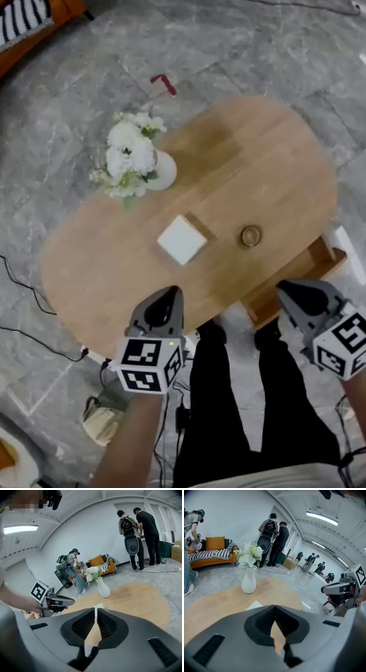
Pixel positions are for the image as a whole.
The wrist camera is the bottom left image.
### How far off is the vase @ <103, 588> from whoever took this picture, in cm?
Approximately 44.9 centimeters.

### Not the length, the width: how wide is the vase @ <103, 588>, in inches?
3.0 inches wide.

